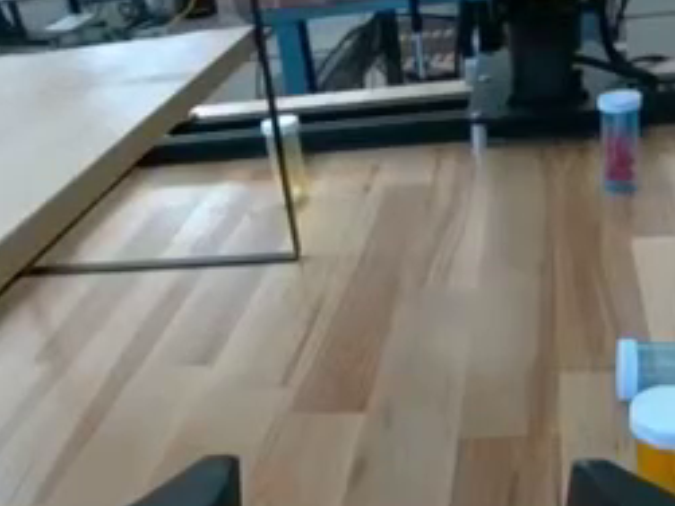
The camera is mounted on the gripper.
(1) closer to camera: the orange bottle located at x=670, y=442 or the spot at pixel x=122, y=421?
Solution: the orange bottle located at x=670, y=442
(2) What depth would a depth sensor at the camera report for the spot at pixel x=310, y=9 in inches?
Solution: 66.7 inches
(3) What's the z-distance of the spot at pixel x=367, y=205 from the camera in inches?
Solution: 24.7 inches
(4) distance the spot at pixel x=636, y=294 and the spot at pixel x=47, y=337
(Unit: inches)
Solution: 13.2 inches
(5) How far off is the spot at pixel x=76, y=405 from whoever took this picture in inches?
Solution: 17.4 inches
(6) How far back from the lens is the spot at pixel x=512, y=259 in inches?
Solution: 20.3 inches
(7) From this vantage point, how far off is the spot at pixel x=47, y=337 in inches?
Solution: 20.3 inches
